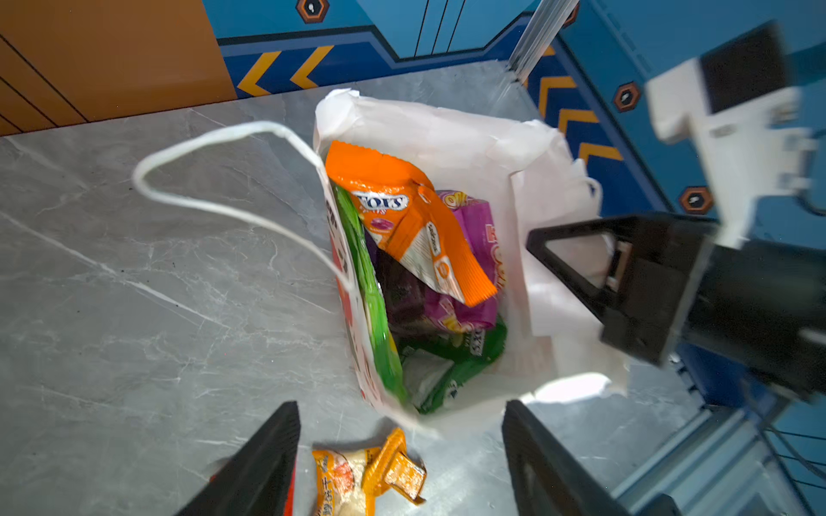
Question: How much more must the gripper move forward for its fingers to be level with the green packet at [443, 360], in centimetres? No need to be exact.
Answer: 15

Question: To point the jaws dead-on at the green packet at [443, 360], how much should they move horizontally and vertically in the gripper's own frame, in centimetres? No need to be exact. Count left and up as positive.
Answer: -4, -13

